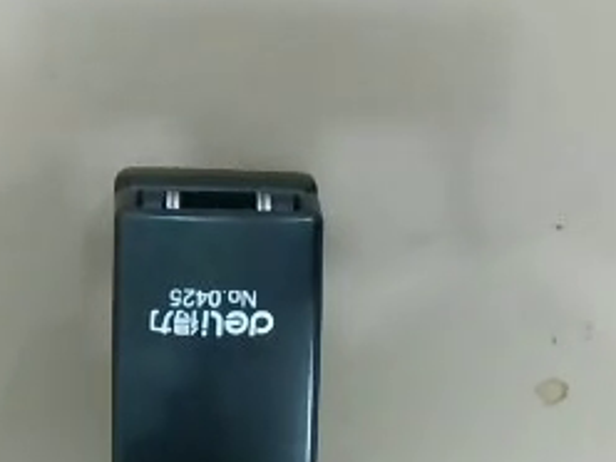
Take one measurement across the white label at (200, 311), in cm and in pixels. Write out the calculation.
Physical span: about 1.5 cm
Edges: (150, 311), (269, 311)
Span in the image = 269 - 150 = 119 px
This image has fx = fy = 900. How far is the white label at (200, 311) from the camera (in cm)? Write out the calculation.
Distance = focal length * physical span / span in the image = 900 * 1.5 / 119 = 11.3 cm
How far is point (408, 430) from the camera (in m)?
0.16
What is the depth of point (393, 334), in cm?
15.4
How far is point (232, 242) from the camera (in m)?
0.11
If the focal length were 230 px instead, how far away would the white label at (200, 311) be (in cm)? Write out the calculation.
Distance = focal length * physical span / span in the image = 230 * 1.5 / 119 = 2.9 cm
